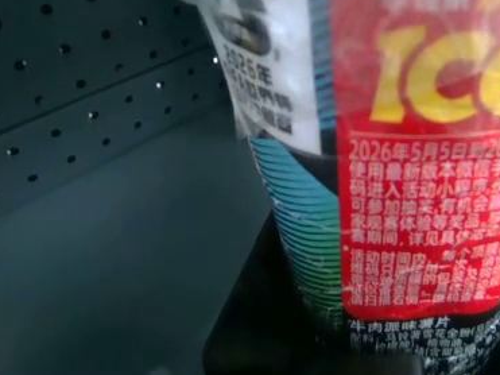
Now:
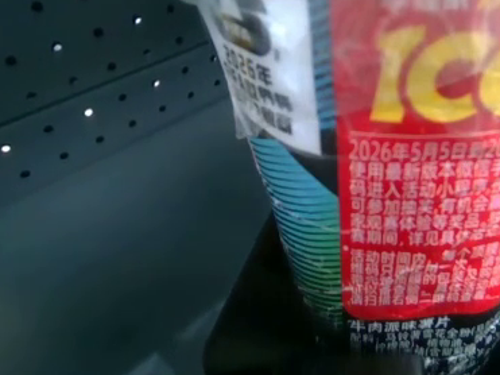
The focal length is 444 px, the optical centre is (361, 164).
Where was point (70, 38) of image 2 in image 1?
[79, 41]
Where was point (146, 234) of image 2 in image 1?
[155, 236]
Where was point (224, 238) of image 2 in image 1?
[233, 240]
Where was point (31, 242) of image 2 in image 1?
[40, 245]
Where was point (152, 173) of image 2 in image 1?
[160, 175]
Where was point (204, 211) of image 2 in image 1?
[212, 213]
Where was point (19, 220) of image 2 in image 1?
[28, 224]
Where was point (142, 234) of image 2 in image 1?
[151, 236]
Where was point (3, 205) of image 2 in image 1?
[11, 209]
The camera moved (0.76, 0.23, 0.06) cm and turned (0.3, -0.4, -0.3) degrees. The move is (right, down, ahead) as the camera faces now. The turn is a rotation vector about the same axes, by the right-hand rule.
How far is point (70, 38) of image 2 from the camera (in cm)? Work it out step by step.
In image 1: (79, 41)
Lens distortion: small
Corrected for the turn = (79, 41) rotated by (-0.3, 0.4, 0.3) degrees = (84, 43)
Shift in x = 84 - 70 = 14 px
Pixels from centre = 84 - 361 = -277 px
Depth = (focal length * move right - pixels from centre * move ahead) / shift = (444 * 0.76 - (-277) * 0.06) / 14 = (337.44 - (-16.62)) / 14 = 354.06 / 14 = 25.3 cm
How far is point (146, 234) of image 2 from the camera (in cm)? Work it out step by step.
In image 1: (155, 236)
Lens distortion: small
Corrected for the turn = (155, 236) rotated by (-0.3, 0.4, 0.3) degrees = (158, 237)
Shift in x = 158 - 146 = 12 px
Pixels from centre = 158 - 361 = -203 px
Depth = (focal length * move right - pixels from centre * move ahead) / shift = (444 * 0.76 - (-203) * 0.06) / 12 = (337.44 - (-12.18)) / 12 = 349.62 / 12 = 29.1 cm
